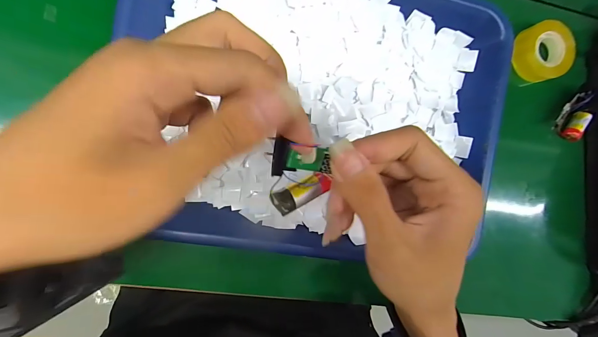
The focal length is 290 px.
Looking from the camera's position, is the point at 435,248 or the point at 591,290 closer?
the point at 435,248

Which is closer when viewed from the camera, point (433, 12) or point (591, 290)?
point (433, 12)

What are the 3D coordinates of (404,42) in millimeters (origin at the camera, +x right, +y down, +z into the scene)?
(96, -115, 268)

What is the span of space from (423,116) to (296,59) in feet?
0.422

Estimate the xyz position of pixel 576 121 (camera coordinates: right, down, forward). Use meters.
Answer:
(0.297, -0.051, 0.314)

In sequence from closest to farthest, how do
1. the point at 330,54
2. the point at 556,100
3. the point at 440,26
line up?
the point at 330,54 < the point at 440,26 < the point at 556,100

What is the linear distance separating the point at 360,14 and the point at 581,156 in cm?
30.2

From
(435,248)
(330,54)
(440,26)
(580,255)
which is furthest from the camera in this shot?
(580,255)

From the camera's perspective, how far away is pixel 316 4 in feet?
0.829

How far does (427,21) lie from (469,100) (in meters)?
0.086

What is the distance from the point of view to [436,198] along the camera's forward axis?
0.153m

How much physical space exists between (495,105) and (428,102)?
60 mm

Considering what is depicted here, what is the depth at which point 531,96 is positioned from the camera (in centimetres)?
34.8

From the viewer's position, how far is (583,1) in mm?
355

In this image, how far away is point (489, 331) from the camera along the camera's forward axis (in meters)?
1.225

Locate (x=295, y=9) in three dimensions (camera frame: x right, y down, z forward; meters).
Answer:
(-0.003, -0.137, 0.253)

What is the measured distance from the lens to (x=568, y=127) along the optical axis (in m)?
0.316

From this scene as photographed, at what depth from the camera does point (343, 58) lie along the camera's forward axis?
9.88 inches

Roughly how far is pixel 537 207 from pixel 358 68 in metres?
0.255

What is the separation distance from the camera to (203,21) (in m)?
0.128

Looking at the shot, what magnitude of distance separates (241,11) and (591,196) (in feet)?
1.380

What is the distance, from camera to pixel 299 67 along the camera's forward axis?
252 mm

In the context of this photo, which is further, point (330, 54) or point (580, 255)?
point (580, 255)
